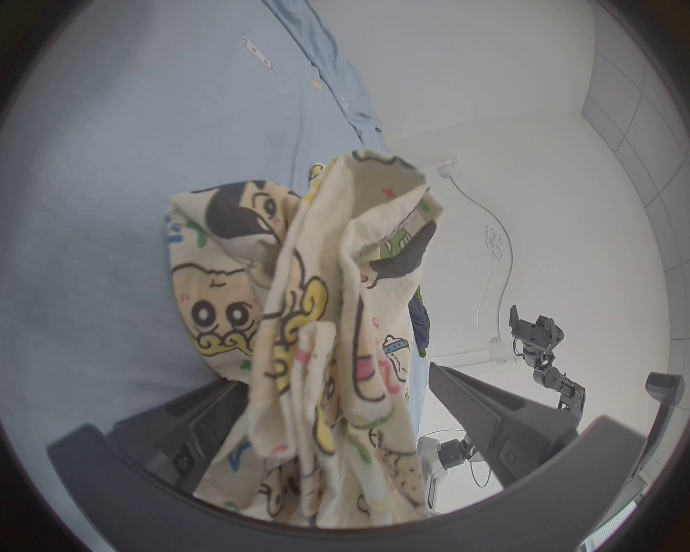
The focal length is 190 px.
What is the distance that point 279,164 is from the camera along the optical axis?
118 mm

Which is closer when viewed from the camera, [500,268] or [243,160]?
[243,160]

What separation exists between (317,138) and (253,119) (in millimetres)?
123

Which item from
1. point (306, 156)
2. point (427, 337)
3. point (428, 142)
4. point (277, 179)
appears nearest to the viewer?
point (277, 179)

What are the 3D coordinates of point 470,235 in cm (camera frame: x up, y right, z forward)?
(25.7, 78.1, 101.7)

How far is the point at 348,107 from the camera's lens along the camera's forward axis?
39.4 cm

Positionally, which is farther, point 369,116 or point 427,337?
point 427,337

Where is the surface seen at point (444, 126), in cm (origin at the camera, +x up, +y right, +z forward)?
(140.0, 93.3, 132.1)

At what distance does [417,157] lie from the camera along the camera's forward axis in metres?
1.367

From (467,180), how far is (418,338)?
1186 millimetres

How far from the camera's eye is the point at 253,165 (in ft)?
0.305

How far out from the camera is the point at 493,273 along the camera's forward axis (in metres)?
0.915

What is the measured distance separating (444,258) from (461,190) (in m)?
0.530

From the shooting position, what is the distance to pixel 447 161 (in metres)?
1.177

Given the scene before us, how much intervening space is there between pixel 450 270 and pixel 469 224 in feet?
1.091

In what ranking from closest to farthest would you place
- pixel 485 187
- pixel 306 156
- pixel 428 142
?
1. pixel 306 156
2. pixel 485 187
3. pixel 428 142

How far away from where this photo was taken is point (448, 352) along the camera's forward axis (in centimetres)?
95.0

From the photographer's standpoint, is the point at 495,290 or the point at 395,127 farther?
the point at 395,127

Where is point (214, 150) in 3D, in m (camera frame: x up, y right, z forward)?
(0.061, -0.063, 0.068)

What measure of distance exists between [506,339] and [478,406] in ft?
3.899

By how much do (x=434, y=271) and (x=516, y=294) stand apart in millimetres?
515

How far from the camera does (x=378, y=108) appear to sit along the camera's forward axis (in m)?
1.196

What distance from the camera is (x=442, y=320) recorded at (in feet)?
3.296
